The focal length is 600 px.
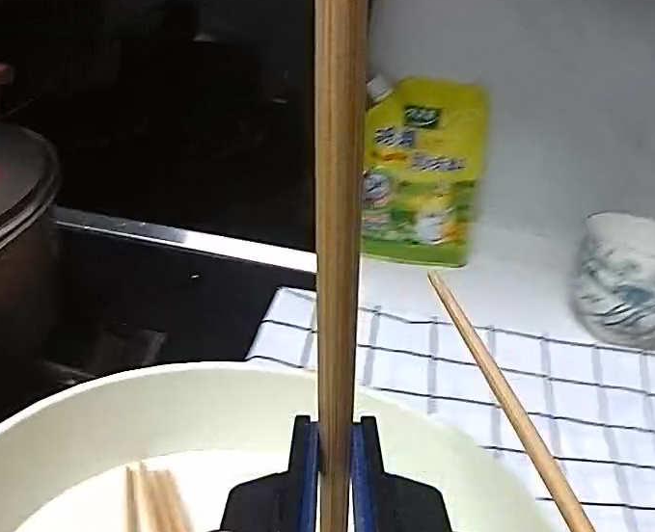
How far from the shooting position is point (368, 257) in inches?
22.25

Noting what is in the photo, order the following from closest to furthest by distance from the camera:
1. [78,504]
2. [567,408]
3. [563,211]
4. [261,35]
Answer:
[78,504] → [567,408] → [261,35] → [563,211]

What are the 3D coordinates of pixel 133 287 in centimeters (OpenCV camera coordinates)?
(-16.3, 1.8, 47.8)

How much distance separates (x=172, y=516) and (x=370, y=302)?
0.911 feet

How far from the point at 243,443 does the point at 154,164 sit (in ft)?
0.992

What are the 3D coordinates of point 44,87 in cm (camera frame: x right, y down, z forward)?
(-26.4, -16.9, 49.0)

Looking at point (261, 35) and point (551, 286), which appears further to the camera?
point (551, 286)

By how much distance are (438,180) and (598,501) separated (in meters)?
0.323

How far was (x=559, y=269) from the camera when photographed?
1.908ft

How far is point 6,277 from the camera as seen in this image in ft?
0.841

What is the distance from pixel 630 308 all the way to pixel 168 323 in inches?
14.95

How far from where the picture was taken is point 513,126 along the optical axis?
0.535 m

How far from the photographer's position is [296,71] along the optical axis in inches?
18.07

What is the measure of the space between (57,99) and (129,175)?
0.338ft

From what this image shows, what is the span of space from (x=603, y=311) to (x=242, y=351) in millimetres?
305

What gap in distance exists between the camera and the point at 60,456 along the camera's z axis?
26.0 centimetres

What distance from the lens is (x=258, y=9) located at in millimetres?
435

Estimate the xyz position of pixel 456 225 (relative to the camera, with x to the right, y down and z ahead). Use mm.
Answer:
(124, -40, 557)

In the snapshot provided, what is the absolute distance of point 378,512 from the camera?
0.088 metres

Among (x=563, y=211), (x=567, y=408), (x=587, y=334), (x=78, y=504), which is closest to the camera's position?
(x=78, y=504)

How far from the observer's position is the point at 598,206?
55.7 cm

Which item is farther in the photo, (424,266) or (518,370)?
(424,266)

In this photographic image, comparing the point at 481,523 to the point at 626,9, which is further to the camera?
the point at 626,9
